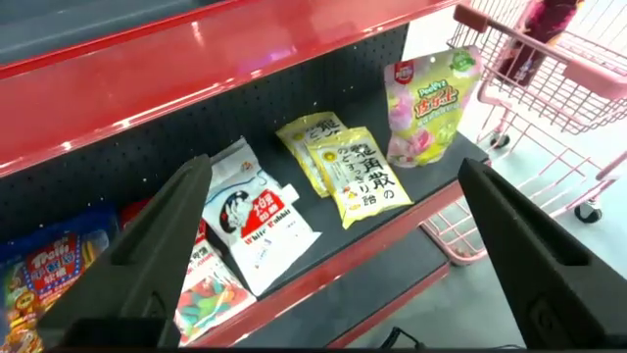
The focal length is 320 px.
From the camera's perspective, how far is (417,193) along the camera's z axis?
1.928 feet

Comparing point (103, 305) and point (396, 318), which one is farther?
point (396, 318)

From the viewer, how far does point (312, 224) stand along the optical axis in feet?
1.798

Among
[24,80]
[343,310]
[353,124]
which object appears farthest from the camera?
[343,310]

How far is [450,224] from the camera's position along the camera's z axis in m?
1.076

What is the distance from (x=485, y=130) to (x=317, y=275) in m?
0.971

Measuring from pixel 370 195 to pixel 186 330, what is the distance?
347 mm

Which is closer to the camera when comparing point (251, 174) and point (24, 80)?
point (24, 80)

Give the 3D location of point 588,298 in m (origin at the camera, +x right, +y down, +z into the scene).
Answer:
(0.060, 0.025, 0.071)

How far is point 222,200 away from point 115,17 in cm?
39.2

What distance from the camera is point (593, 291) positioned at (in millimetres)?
73

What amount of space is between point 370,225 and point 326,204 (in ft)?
0.275

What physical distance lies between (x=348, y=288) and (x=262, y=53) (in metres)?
0.804

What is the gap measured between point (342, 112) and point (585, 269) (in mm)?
648

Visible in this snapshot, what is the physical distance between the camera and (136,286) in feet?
0.242

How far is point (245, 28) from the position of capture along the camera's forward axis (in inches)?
6.51

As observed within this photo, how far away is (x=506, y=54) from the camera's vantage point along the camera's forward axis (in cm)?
56.9

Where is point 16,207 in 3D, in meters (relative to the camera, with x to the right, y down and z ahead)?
(-0.448, 0.034, 0.486)

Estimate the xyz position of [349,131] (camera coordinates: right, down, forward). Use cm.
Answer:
(7.2, -10.4, 64.4)

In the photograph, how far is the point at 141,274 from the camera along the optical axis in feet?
0.251

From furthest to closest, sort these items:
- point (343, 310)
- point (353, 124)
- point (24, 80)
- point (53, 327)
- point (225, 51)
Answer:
point (343, 310) > point (353, 124) > point (225, 51) > point (24, 80) > point (53, 327)

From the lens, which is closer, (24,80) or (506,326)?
(24,80)

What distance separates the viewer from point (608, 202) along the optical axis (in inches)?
45.92
